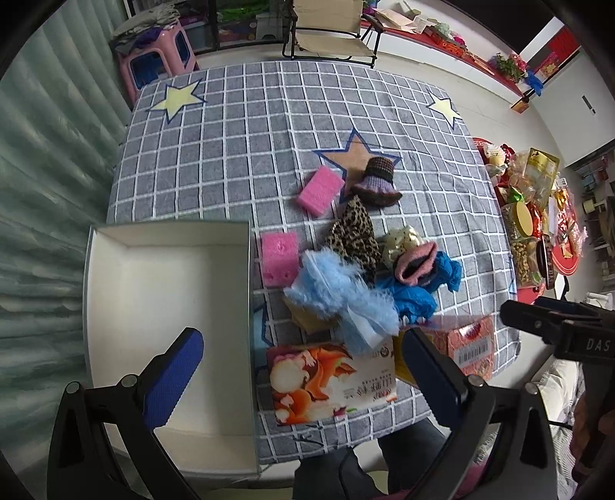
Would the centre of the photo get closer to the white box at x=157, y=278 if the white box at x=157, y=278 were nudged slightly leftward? no
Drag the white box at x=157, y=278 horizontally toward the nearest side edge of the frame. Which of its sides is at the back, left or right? right
